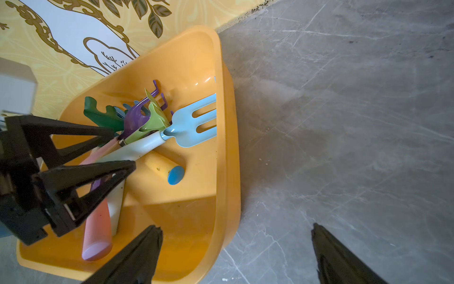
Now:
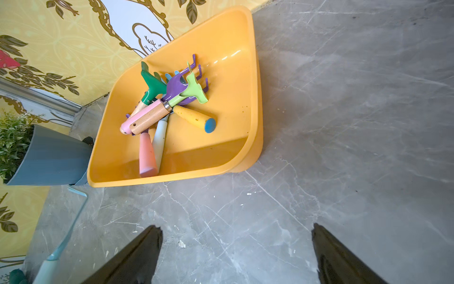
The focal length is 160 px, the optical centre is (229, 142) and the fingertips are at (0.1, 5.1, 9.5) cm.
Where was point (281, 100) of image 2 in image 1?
[263, 147]
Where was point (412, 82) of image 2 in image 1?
[436, 140]
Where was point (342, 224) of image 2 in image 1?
out of view
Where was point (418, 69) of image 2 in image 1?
[441, 122]
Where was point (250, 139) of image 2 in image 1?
[216, 237]
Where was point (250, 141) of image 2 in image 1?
[216, 240]
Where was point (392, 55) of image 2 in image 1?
[404, 99]
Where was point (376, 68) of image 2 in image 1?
[384, 114]
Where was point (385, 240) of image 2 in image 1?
out of view
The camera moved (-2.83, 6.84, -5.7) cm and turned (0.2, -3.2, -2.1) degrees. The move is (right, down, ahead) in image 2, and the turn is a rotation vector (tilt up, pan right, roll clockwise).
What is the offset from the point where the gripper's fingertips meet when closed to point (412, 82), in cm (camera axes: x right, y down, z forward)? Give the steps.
In image 1: (436, 140)
Lens distortion: small
Corrected for the turn = (436, 140) rotated by (-0.2, 3.2, 2.1) degrees = (462, 149)
Parallax in y = 149 - 82 = 67 px
Pixels from centre = 149 - 142 = 7 px
Depth = (focal length * move down - pixels from centre * move ahead) / parallax = (160 * 6.84 - 7 * (-5.7)) / 67 = (1094.4 - (-39.9)) / 67 = 1134.3 / 67 = 16.9 cm
Right of the camera ≈ 19.5 cm
Down from the camera ≈ -6.0 cm
Offset = (right, down, depth) - fingertips = (19.5, -6.0, 16.9) - (0.1, 5.1, 9.5) = (19.4, -11.1, 7.4) cm
Would the fingertips close on that exact spot? no
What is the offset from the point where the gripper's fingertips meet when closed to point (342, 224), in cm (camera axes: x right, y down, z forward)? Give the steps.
In image 1: out of view, so can't triangulate
Depth ≈ 17.0 cm
Right of the camera ≈ 12.0 cm
Down from the camera ≈ 8.2 cm
Offset = (right, down, depth) - fingertips = (12.0, 8.2, 17.0) - (0.1, 5.1, 9.5) = (11.9, 3.1, 7.5) cm
Would the fingertips close on that exact spot? no
